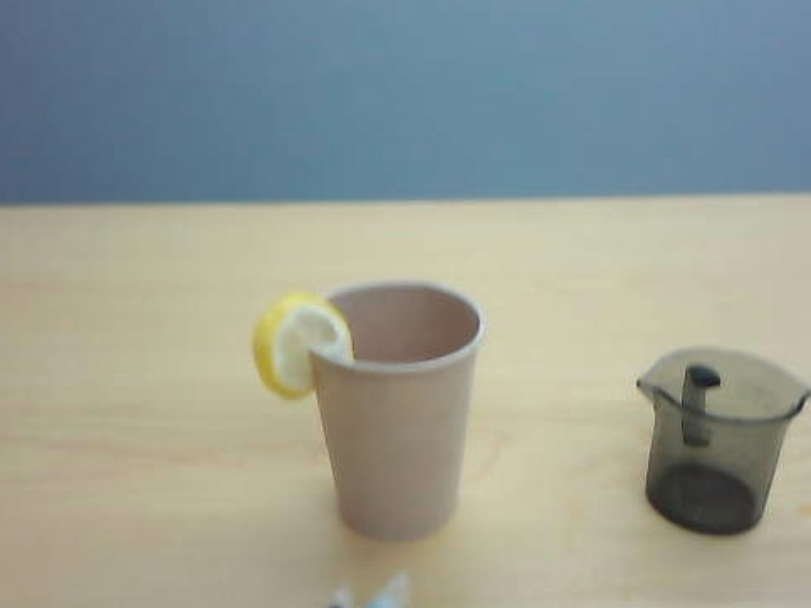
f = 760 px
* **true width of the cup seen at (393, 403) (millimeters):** 59
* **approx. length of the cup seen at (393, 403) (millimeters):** 108
